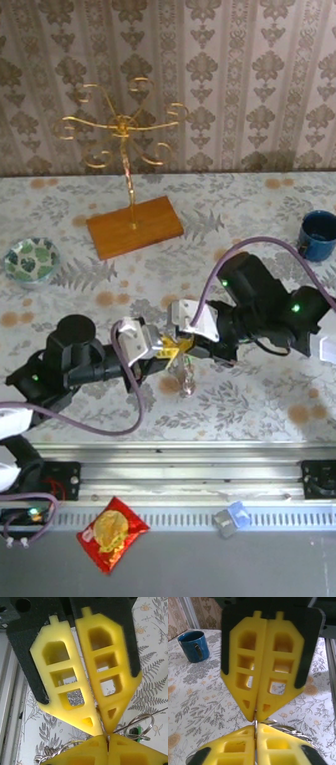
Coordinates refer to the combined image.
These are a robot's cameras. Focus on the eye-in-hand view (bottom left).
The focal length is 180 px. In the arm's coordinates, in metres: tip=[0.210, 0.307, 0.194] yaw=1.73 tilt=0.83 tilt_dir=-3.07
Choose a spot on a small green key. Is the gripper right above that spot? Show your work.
Small green key: at (140, 729)
Going straight down, the gripper lands at: (95, 746)
Gap right in the image ~ 0.068 m
Gap up in the image ~ 0.024 m
Image right, in the arm's axes = (cos(yaw), sin(yaw)) = (cos(1.73), sin(1.73)) = (-0.159, 0.987)
Image up, in the arm's axes = (-sin(yaw), cos(yaw)) = (-0.987, -0.159)
Move = gap right * image right + gap up * image up = 0.068 * (-0.159, 0.987) + 0.024 * (-0.987, -0.159) = (-0.035, 0.063) m
Goal = tip + move = (0.210, 0.307) + (-0.035, 0.063) = (0.175, 0.370) m
Length of the move = sqrt((-0.035)**2 + 0.063**2) = 0.072 m
Lined up (within 0.02 m)? 0.072 >= 0.02, so no
